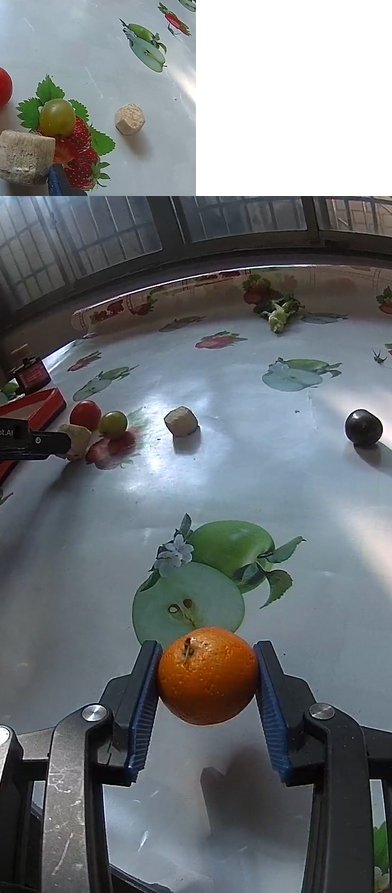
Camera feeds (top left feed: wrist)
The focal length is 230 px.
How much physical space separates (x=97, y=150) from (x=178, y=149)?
0.324 feet

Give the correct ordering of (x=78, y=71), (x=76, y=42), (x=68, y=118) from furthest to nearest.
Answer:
(x=76, y=42) → (x=78, y=71) → (x=68, y=118)

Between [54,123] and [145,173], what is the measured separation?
93 millimetres

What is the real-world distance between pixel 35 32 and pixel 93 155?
0.13 meters

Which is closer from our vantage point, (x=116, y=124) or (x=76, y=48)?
(x=116, y=124)

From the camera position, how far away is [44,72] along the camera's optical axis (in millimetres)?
193

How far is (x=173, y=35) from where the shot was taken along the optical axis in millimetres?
376

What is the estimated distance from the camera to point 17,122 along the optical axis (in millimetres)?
155

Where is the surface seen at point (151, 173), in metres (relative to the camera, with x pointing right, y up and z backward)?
(0.050, -0.063, -0.189)

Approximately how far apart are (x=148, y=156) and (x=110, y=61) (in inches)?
4.14

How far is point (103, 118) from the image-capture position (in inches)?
7.69

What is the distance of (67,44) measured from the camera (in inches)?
9.00

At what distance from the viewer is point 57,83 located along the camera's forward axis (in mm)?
192

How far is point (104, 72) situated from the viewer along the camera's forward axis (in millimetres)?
229

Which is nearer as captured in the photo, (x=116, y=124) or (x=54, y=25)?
(x=116, y=124)

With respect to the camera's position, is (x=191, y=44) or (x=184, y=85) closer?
(x=184, y=85)

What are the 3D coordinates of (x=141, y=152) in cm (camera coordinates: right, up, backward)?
(4.1, -4.6, -19.6)

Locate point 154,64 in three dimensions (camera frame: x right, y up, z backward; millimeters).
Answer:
(73, 41, -284)

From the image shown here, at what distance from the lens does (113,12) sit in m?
0.32

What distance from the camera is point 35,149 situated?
11.6cm

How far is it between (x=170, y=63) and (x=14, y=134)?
25.2 centimetres

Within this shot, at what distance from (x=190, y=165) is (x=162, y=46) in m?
0.17

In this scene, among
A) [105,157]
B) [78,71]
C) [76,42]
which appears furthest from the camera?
[76,42]
